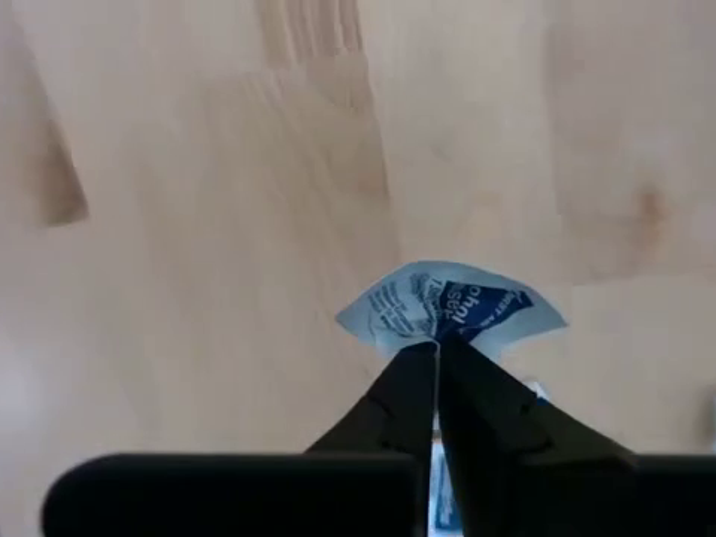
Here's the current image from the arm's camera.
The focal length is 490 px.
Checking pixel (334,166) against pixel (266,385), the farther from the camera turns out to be pixel (266,385).
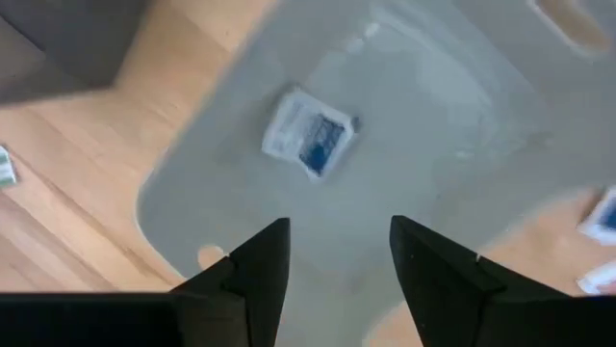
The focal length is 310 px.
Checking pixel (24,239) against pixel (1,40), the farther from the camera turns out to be pixel (24,239).
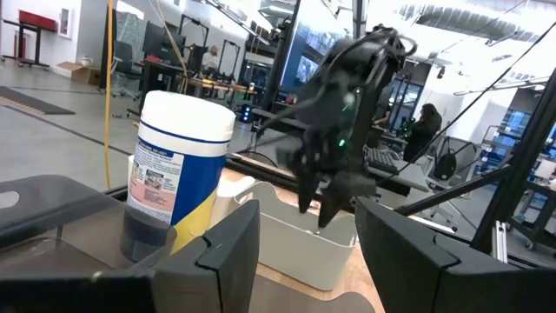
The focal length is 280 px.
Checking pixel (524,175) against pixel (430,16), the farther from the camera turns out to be pixel (430,16).
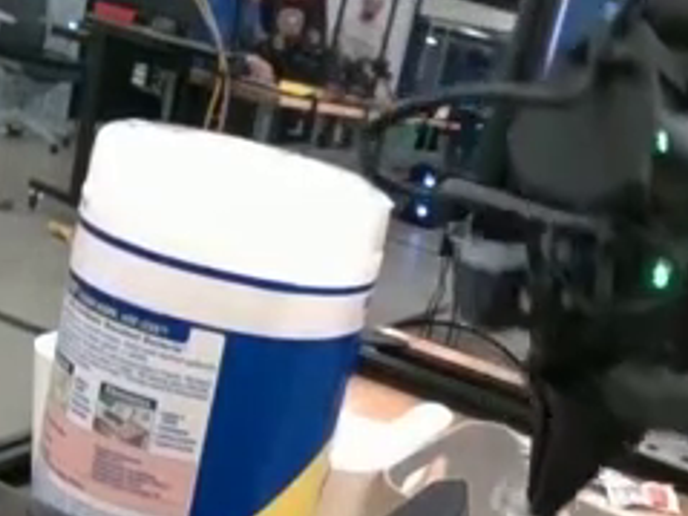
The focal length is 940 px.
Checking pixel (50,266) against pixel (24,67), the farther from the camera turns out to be pixel (24,67).
